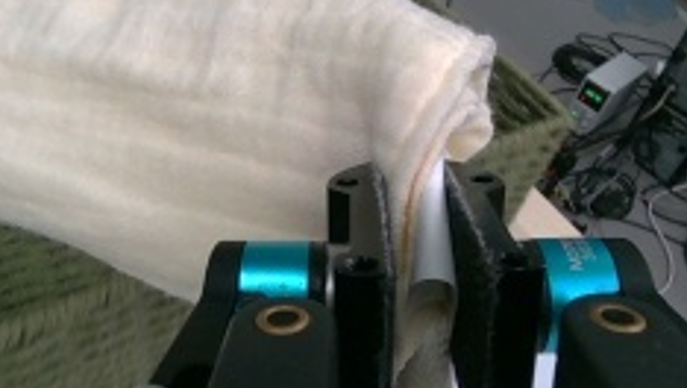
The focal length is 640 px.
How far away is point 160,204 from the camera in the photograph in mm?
143

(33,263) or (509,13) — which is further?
(509,13)

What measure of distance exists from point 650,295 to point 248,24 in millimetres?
86

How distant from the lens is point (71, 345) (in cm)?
21.9

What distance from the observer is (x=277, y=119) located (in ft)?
0.402

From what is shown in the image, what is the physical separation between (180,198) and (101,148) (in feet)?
0.066

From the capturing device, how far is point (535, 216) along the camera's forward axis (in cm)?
46.8

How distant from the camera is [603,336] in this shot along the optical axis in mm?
64

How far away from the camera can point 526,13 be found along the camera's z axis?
208.3 cm

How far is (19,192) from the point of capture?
0.149m

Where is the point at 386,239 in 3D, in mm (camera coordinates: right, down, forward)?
(6, 6, 84)

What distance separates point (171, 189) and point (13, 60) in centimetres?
4.7

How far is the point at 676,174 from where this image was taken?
60.29 inches

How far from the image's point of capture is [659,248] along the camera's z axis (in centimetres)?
142.9

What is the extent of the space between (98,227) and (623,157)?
1631 millimetres

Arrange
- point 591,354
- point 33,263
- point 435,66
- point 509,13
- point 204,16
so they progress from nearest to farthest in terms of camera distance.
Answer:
point 591,354
point 435,66
point 204,16
point 33,263
point 509,13

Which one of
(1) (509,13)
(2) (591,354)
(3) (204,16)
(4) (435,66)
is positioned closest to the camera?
(2) (591,354)

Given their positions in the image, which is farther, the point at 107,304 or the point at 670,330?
the point at 107,304

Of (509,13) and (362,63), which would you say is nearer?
(362,63)

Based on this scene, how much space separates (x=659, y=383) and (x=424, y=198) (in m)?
0.046

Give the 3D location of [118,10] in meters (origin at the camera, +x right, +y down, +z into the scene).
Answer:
(-0.049, -0.040, 0.138)

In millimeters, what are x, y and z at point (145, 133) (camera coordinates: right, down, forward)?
(-42, -13, 134)

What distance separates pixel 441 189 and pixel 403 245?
11 millimetres
